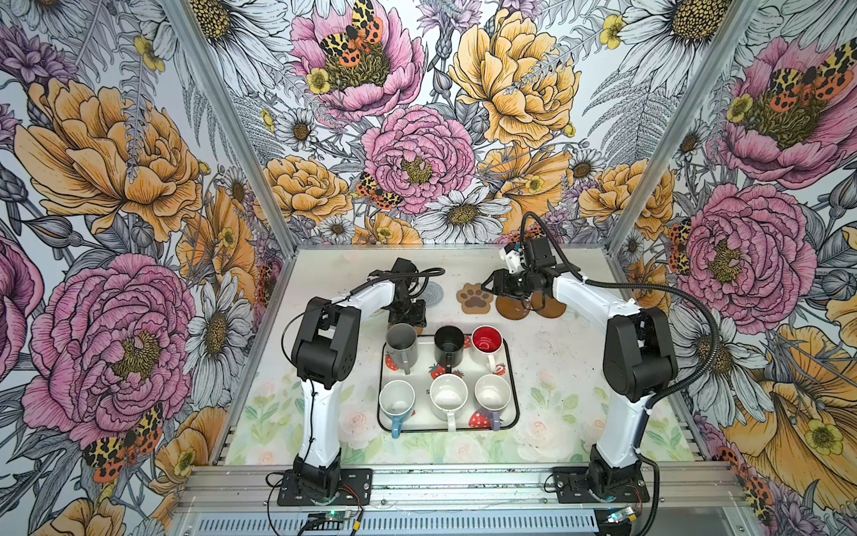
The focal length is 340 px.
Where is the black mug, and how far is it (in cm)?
(448, 340), 93.6 cm
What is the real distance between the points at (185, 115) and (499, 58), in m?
0.746
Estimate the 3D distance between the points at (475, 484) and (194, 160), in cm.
99.2
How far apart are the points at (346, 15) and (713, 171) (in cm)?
95.0
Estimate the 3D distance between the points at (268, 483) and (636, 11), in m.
1.330
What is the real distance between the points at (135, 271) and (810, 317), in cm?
125.0
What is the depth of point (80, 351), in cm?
53.9
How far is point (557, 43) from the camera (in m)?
0.809
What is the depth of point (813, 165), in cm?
61.4
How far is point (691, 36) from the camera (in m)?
0.796
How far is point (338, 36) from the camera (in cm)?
79.4
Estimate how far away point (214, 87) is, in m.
0.837
